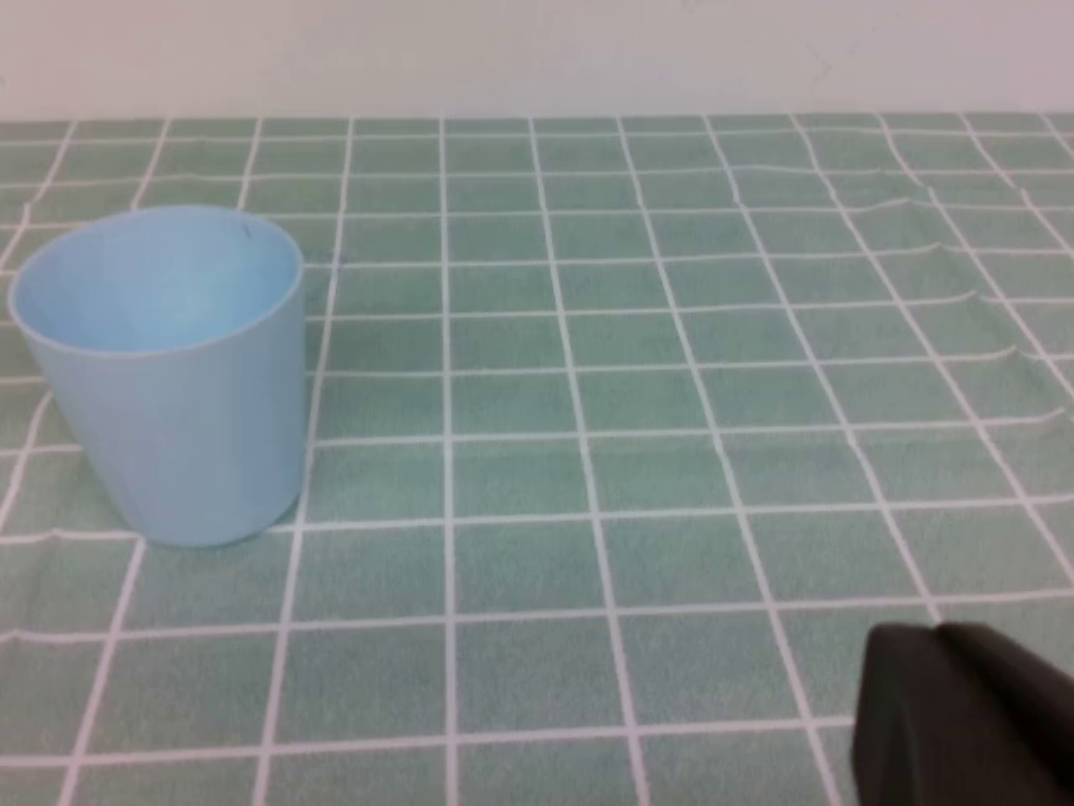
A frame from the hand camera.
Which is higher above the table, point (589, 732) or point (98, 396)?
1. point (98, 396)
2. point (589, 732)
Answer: 1.
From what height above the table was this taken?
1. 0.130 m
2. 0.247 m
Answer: 2.
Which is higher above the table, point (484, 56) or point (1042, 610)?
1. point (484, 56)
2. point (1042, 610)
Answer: 1.
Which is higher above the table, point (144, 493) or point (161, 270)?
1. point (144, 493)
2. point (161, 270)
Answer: 2.
